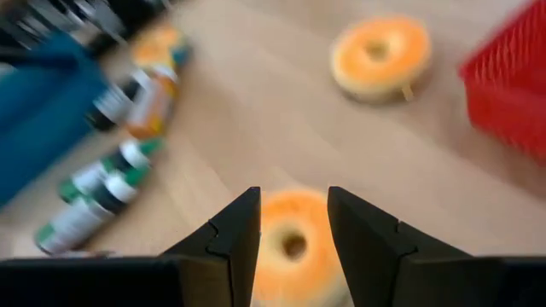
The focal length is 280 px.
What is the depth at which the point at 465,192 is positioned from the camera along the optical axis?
0.18 meters

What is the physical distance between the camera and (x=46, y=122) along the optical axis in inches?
13.34

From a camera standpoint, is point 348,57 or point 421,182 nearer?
point 421,182

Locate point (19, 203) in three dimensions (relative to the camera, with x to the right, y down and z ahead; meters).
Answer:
(-0.329, 0.068, 0.359)

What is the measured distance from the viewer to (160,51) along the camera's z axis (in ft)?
1.22

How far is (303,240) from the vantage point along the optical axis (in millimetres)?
187

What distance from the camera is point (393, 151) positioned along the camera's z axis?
0.21 metres

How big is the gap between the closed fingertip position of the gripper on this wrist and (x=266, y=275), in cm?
8.7

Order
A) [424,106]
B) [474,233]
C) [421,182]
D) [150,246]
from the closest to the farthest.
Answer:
[474,233] < [421,182] < [424,106] < [150,246]

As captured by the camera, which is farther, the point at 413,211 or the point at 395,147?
the point at 395,147

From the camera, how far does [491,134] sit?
19.1 cm

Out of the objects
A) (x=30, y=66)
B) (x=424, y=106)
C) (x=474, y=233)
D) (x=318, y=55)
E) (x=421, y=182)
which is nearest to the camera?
(x=474, y=233)

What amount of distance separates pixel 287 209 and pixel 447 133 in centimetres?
13.0

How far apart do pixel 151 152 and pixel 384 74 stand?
0.775ft

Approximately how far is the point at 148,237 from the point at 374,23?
279mm

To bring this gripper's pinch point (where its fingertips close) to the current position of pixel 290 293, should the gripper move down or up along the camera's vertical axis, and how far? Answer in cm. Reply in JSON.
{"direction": "down", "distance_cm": 6.5}

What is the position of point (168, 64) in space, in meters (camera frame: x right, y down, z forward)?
(-0.134, -0.113, 0.360)

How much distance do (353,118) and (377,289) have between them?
0.609 ft

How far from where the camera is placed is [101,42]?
48.7 cm

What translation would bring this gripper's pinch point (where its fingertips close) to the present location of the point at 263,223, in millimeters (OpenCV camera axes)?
(-16, 30, 79)

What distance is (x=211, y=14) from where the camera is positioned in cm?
42.4

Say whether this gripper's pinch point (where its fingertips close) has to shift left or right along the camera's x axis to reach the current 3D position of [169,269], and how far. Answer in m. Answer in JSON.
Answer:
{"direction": "left", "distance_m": 0.023}

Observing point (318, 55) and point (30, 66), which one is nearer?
point (318, 55)

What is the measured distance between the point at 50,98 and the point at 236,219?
21.56 inches

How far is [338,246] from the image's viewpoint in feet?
0.31

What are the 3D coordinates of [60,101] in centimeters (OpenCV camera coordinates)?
(-25.8, -6.0, 33.7)

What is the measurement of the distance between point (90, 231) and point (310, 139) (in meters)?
0.23
